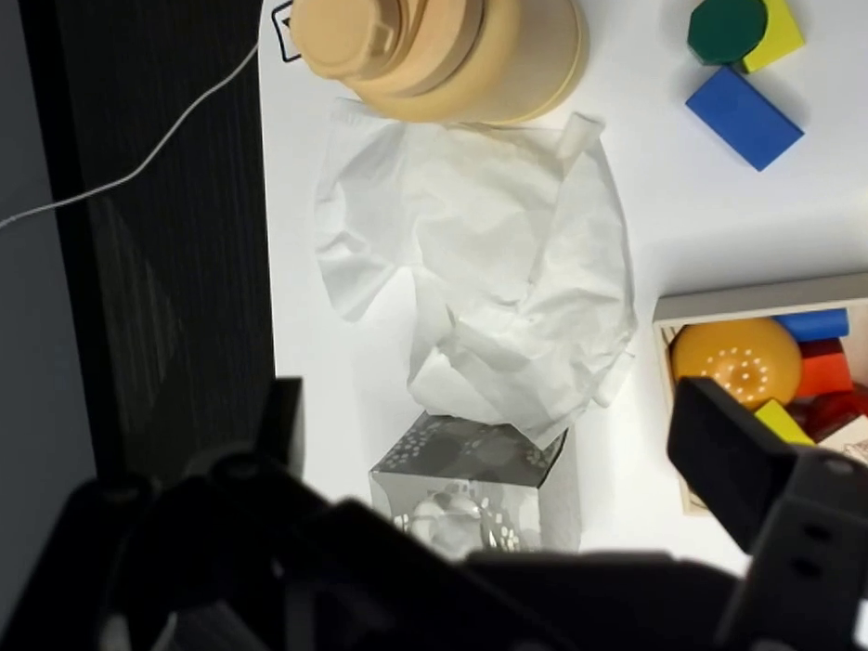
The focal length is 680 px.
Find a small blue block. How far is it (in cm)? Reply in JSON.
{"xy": [729, 103], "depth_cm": 40.2}
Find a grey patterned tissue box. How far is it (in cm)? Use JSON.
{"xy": [477, 491], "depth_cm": 41.7}
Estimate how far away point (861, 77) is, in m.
0.388
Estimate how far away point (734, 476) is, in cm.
13.3
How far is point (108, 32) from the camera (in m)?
1.461
